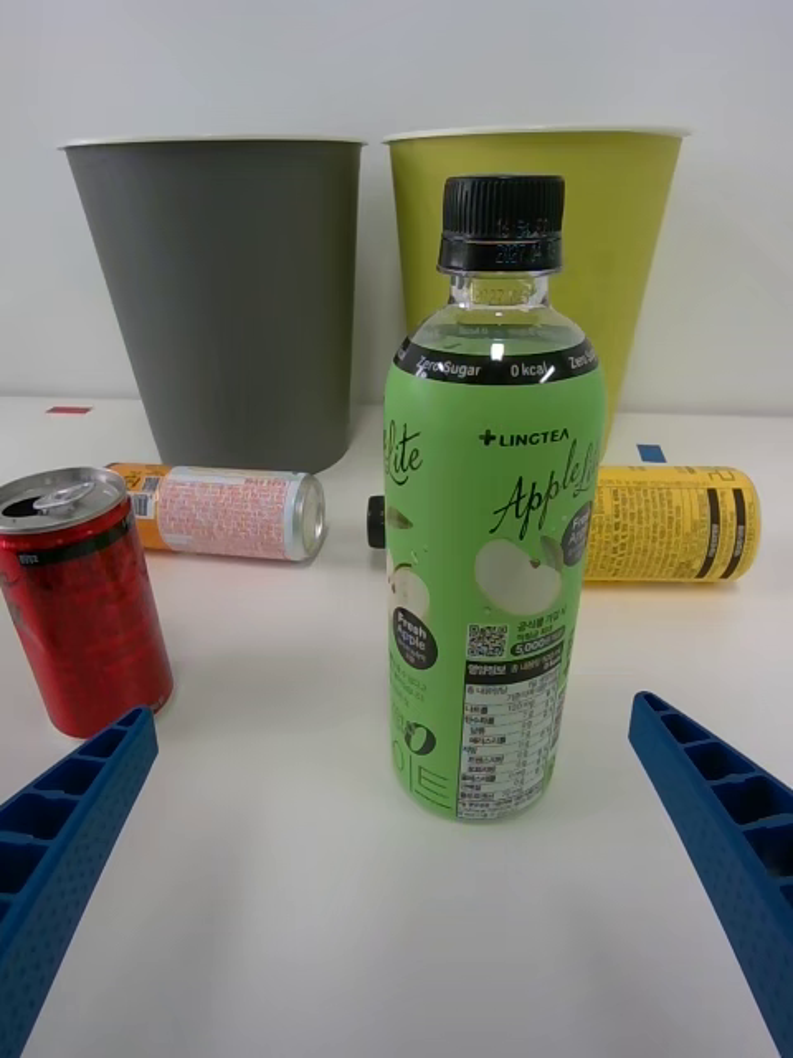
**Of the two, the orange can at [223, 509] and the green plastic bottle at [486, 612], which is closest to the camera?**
The green plastic bottle.

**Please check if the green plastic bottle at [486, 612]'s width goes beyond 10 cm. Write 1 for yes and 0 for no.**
0

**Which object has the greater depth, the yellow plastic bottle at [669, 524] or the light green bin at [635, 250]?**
The light green bin.

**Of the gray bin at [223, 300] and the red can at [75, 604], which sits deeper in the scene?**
The gray bin.

